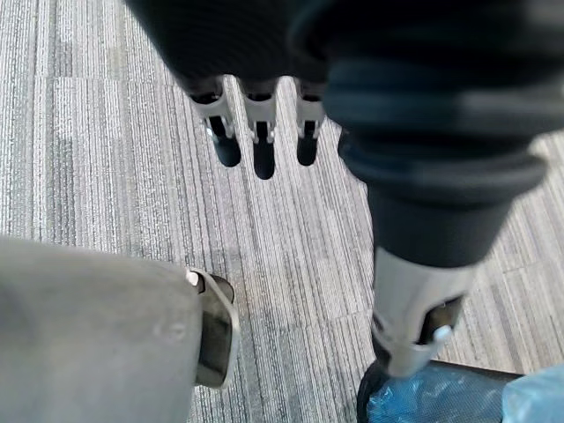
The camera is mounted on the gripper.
[request] Camera-to-spot at [542, 333] range, in centimeters? Reply in plain English.
[reply] Estimated at 67.1 centimetres.
[request] Which one is closer to the lens, the spot at [408, 283] or the spot at [530, 285], in this image? Reply in plain English.
[reply] The spot at [408, 283] is closest.
[request] Figure out whether the spot at [346, 226] or the spot at [151, 146] is nearer the camera. Reply in plain English.
[reply] The spot at [151, 146], by the look of it.
[request] At what distance from the camera does the spot at [226, 402] appear, in centimeters? Reply in plain English.
[reply] Maybe 38.2 centimetres.
